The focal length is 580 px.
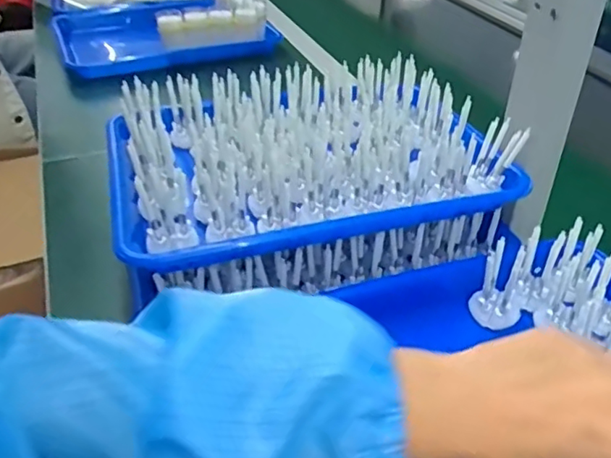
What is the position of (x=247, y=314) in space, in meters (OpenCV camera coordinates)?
(-0.026, 0.038, 0.262)

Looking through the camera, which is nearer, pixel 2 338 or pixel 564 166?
pixel 2 338

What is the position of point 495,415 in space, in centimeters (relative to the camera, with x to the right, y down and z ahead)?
(9.0, 8.8, 26.8)

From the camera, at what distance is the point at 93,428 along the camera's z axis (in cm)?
23.0

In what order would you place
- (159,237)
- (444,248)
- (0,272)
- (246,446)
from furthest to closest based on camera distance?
(0,272) > (444,248) > (159,237) > (246,446)

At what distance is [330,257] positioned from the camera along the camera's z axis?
0.468m

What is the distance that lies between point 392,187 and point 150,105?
0.232 meters

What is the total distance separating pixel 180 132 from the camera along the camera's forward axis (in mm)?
566

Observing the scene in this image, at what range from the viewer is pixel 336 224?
0.433m

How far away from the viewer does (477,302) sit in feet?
1.413

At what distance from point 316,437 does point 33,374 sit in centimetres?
11.6

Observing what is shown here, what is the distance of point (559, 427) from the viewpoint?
0.260 meters

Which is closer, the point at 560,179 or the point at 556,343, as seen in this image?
the point at 556,343

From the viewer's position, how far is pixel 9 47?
4.352 feet

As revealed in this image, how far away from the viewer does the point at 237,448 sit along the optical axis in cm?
23.6

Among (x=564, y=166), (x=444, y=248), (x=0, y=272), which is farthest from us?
(x=564, y=166)

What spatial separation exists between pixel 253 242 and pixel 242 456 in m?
0.199

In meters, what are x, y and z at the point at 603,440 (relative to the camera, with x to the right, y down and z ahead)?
(0.135, 0.096, 0.254)

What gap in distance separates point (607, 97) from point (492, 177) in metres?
0.828

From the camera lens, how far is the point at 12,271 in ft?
2.726

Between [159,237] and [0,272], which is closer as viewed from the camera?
[159,237]

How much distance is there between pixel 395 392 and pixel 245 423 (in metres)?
0.069

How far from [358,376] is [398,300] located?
0.611 ft
